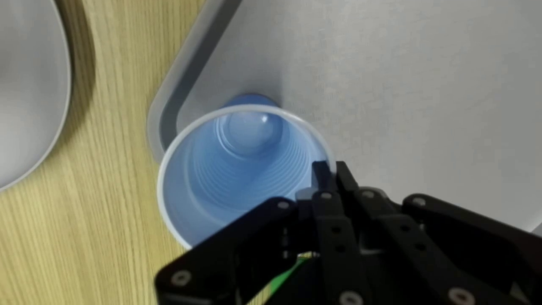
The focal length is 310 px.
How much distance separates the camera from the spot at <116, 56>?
~10 inches.
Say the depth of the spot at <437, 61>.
~10 inches.
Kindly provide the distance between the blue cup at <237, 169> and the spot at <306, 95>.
~3 inches.
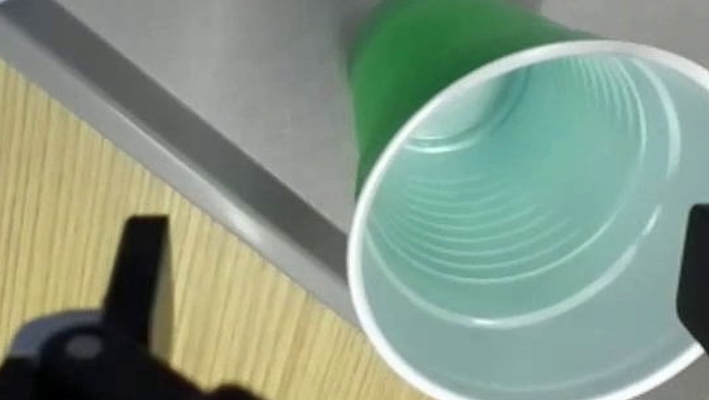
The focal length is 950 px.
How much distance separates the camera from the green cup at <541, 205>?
~11 inches.
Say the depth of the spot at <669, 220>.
~10 inches.
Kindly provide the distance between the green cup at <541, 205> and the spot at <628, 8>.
~3 inches.
